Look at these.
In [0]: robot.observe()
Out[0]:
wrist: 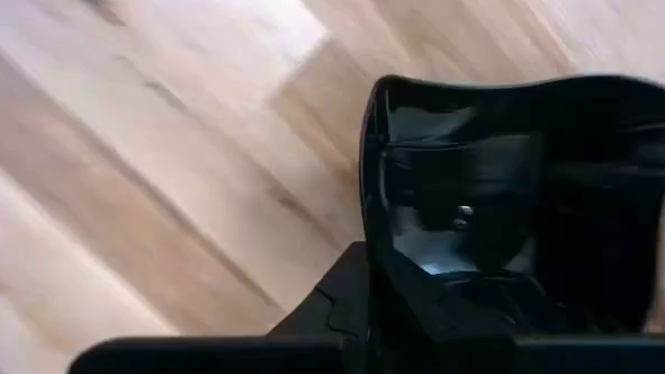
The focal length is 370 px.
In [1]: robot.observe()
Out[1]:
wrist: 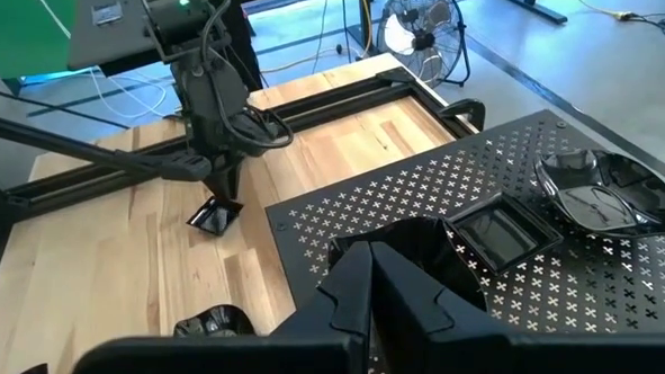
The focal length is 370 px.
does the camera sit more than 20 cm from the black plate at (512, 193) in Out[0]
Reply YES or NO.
NO.
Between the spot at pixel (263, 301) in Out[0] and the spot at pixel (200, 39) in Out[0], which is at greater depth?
spot at pixel (263, 301) in Out[0]
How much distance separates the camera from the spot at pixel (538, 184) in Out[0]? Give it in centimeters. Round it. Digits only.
14
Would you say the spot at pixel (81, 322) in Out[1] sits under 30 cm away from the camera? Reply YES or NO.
NO.
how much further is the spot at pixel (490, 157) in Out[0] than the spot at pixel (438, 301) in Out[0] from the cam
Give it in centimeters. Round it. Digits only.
7
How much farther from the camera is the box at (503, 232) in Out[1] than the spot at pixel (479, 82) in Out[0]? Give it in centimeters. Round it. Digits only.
14
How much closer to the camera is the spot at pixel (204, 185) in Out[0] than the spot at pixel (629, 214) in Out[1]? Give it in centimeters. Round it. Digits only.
12
